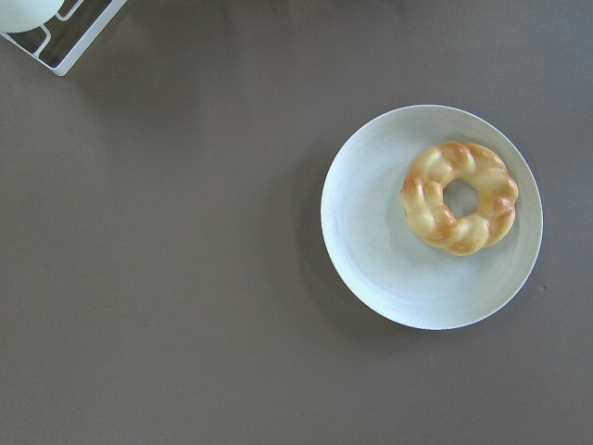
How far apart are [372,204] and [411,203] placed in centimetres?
3.6

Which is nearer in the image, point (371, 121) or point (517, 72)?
point (371, 121)

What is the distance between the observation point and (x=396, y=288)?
1.245 feet

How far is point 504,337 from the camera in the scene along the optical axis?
0.39 meters

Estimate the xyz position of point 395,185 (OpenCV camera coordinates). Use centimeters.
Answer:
(9.0, -3.6, 39.3)

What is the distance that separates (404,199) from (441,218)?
0.04 m

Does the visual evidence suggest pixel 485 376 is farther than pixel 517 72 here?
No

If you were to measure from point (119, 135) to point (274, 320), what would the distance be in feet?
0.71

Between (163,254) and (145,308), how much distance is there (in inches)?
1.91

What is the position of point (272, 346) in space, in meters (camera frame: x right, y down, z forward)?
(-0.021, 0.105, 0.374)

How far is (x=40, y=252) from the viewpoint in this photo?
0.37 m

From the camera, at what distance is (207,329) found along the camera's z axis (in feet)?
1.22

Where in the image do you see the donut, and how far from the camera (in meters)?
[460,197], 0.394 meters

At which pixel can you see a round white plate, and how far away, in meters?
[389, 251], 0.385 meters

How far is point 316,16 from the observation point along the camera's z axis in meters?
0.41

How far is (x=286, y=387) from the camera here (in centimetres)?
37.0

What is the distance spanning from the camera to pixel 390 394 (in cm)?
37.5

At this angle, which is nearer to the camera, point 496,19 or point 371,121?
point 371,121

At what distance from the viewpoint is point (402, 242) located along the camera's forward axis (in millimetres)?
387
